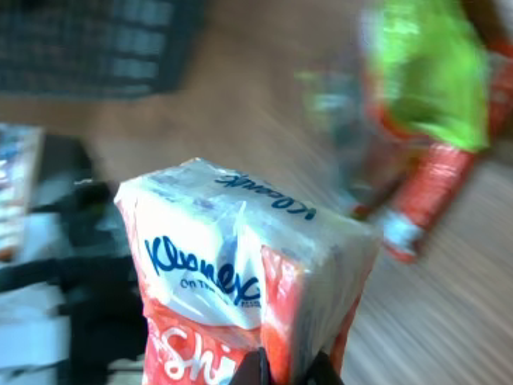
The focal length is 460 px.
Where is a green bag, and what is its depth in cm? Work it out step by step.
Location: (426, 52)
Opposite edges: (370, 54), (484, 52)
Size in the image = √((484 - 370)² + (54 - 52)²) = 114 px
Actual size ≈ 7.1 cm
Distance = focal length · actual size / size in the image = 460 · 7.1 / 114 = 28.6 cm
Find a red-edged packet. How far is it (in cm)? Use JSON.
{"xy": [423, 198], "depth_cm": 30.3}
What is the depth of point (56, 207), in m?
2.317
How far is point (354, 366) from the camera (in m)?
0.360
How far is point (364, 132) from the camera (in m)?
0.303
